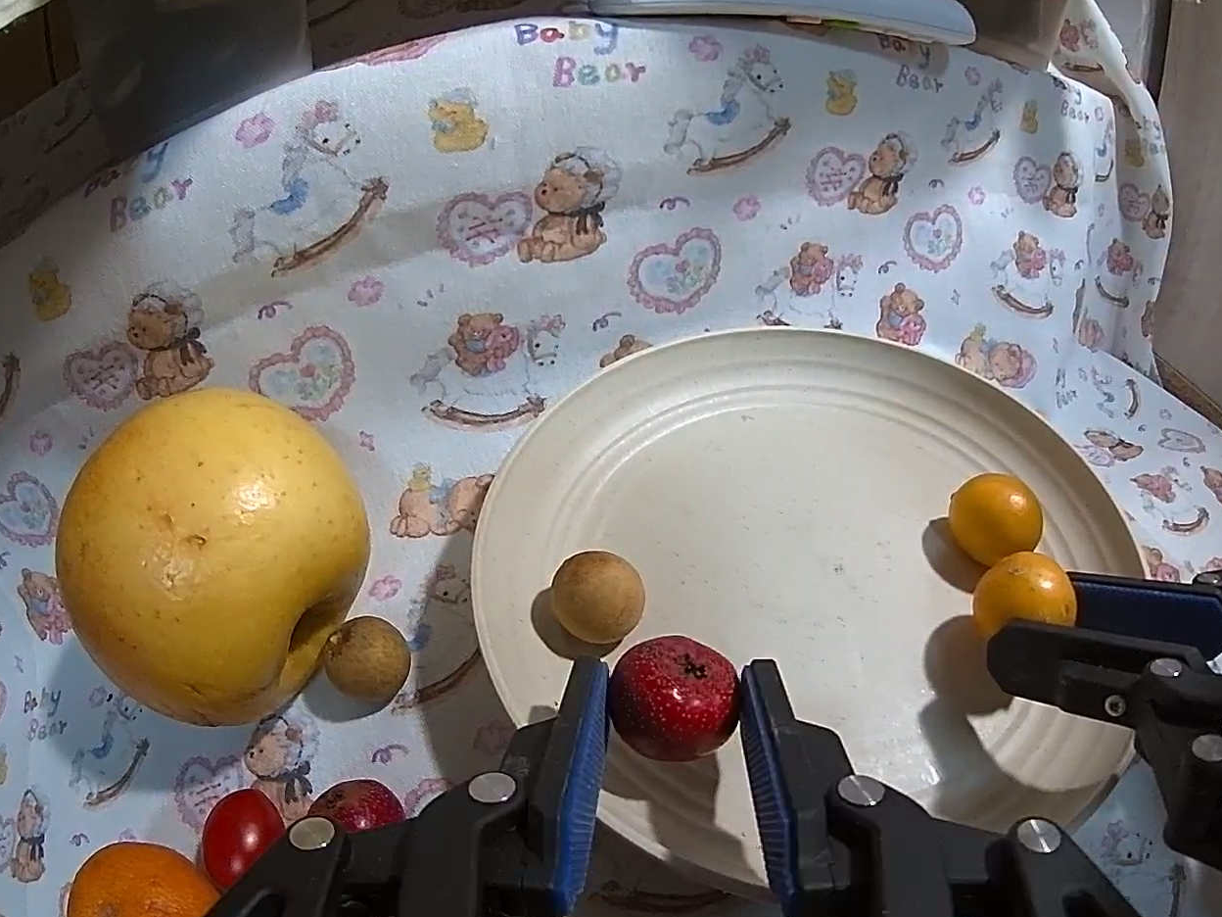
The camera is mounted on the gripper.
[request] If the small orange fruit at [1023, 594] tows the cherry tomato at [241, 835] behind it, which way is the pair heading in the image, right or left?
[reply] right
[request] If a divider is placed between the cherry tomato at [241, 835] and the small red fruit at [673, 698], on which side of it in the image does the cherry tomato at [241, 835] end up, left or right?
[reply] left
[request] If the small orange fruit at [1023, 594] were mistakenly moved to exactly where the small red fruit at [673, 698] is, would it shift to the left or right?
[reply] left
